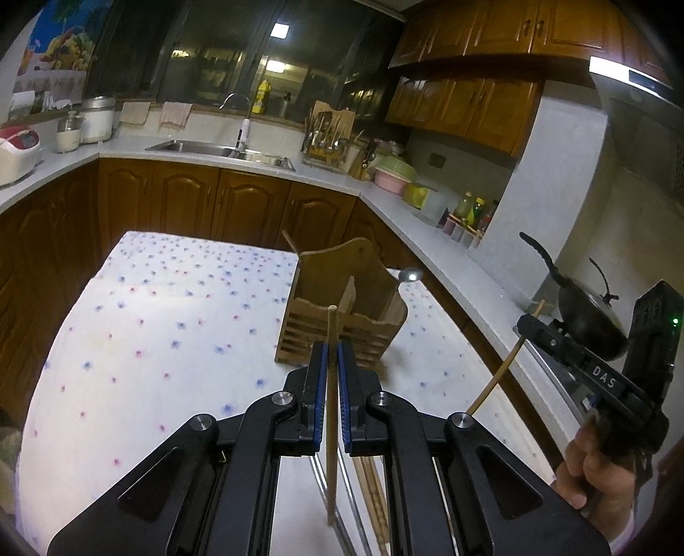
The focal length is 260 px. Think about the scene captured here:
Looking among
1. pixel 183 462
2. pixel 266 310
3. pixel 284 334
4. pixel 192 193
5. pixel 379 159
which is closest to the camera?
pixel 183 462

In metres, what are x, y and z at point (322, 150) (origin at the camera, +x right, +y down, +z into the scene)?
(-0.042, -0.799, 1.472)

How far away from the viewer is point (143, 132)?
121.5cm

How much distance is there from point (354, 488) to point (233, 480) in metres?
0.274

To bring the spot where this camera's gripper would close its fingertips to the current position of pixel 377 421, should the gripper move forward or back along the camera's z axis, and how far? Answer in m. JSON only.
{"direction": "back", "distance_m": 0.063}

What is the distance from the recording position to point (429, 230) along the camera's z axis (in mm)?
1098

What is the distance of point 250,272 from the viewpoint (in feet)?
1.690

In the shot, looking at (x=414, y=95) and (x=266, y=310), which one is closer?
(x=266, y=310)

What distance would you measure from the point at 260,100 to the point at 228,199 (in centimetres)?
75.1

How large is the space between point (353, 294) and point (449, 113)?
128.7cm

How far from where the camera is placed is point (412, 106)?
1.349m

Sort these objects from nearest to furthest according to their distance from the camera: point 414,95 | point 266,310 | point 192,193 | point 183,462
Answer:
point 183,462, point 266,310, point 192,193, point 414,95

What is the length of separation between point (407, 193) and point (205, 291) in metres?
1.390

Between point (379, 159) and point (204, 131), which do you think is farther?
point (379, 159)

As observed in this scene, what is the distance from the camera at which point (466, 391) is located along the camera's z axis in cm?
40.8

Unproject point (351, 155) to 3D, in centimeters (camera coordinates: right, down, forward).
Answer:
(14.1, -82.1, 157.7)

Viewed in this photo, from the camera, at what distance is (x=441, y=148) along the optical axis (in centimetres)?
149.7

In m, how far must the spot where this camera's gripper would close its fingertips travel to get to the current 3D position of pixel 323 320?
0.186

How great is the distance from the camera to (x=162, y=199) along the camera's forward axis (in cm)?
107.8

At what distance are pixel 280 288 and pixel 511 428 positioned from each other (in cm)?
52.5

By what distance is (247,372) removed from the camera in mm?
325

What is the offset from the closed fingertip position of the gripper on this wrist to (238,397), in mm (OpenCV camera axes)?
(-112, 107, 159)

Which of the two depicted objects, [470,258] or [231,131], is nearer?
[470,258]

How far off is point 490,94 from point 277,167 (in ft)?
3.592

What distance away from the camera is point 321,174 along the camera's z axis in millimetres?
1407

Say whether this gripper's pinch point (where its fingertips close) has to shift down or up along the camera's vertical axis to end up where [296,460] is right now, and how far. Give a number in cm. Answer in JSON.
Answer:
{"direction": "down", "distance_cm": 16.5}

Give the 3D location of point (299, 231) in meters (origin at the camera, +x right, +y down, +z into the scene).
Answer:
(-0.158, -0.263, 1.371)
